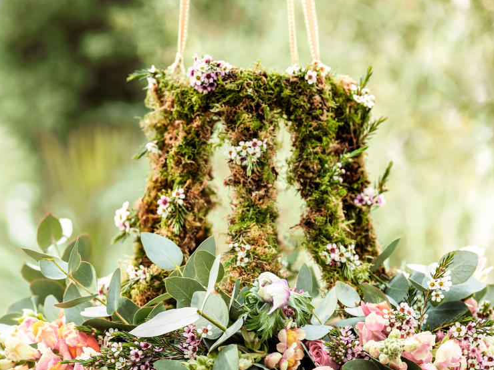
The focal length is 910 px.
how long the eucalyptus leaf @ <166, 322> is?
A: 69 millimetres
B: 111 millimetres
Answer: A
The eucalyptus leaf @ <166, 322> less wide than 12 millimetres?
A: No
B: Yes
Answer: A
